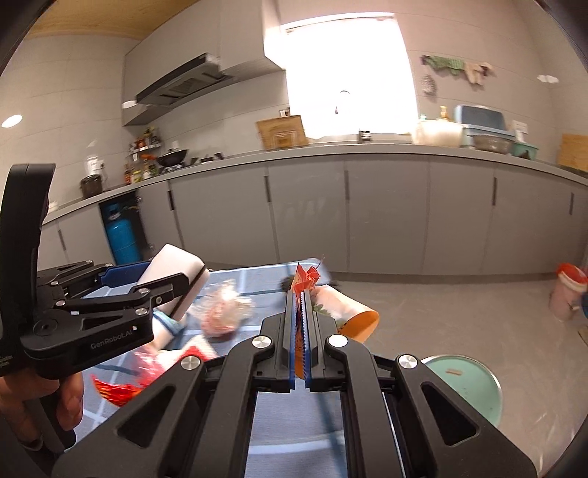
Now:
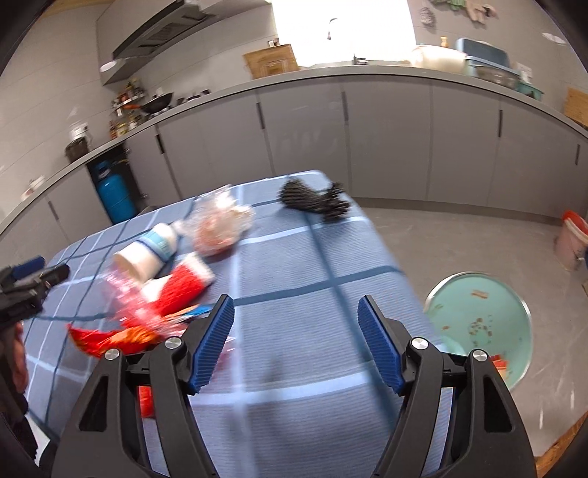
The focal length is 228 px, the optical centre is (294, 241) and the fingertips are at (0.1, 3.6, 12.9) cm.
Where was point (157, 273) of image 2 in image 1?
[167, 343]
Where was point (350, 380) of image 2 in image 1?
[317, 444]
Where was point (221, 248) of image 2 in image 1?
[224, 333]
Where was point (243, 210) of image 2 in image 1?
[245, 301]
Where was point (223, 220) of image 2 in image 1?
[227, 310]
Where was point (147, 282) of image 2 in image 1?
[160, 352]
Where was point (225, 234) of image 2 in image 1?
[228, 321]
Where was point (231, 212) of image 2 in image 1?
[234, 303]
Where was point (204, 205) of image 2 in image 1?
[212, 295]
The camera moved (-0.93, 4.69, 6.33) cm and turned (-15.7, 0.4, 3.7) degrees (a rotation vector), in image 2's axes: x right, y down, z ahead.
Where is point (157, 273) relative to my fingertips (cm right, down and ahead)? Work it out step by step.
Same point in image 1: (167, 343)
Lens distortion: too large to triangulate
Estimated depth ≈ 27.1 cm
Right of the camera ≈ -19.0 cm
Down from the camera ≈ 4.3 cm
Offset = (right, down, depth) − fingertips = (-19.0, 4.3, 27.1) − (0.1, 3.6, 12.9) = (-19.1, 0.7, 14.2) cm
Between the fingers? no
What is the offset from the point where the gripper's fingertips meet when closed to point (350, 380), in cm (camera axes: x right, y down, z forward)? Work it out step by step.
Same point in image 1: (317, 444)
Lens distortion: too large to triangulate
Estimated depth ≈ 14.3 cm
Right of the camera ≈ 4.2 cm
Down from the camera ≈ 10.3 cm
Offset = (right, down, depth) − fingertips = (4.2, 10.3, 14.3) − (0.1, 3.6, 12.9) = (4.1, 6.7, 1.4) cm
Between the fingers? no
